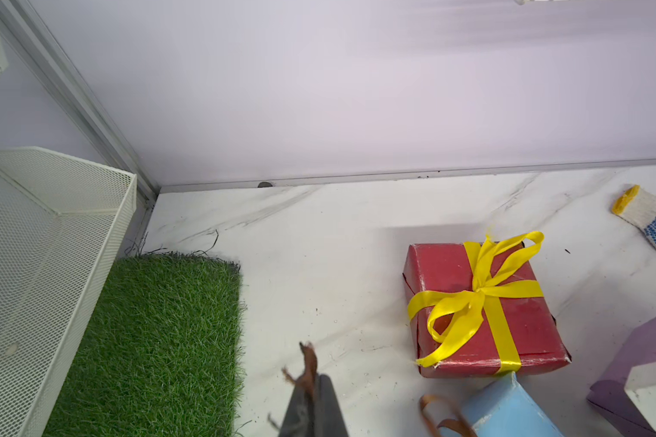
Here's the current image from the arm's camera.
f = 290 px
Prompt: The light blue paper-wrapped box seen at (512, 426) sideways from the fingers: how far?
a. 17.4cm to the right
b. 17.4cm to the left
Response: a

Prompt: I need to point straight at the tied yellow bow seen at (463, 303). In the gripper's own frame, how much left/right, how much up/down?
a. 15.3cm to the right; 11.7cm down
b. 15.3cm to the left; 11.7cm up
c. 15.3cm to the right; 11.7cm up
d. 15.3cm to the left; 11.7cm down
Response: a

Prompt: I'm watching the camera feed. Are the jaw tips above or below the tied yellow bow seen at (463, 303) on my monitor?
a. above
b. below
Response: b

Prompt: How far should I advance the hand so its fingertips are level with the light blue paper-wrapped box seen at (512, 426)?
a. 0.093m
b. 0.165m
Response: a

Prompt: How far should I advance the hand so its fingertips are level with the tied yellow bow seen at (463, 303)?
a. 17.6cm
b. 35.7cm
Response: a

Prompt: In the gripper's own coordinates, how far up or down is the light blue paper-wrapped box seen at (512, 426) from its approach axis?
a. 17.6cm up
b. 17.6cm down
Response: b

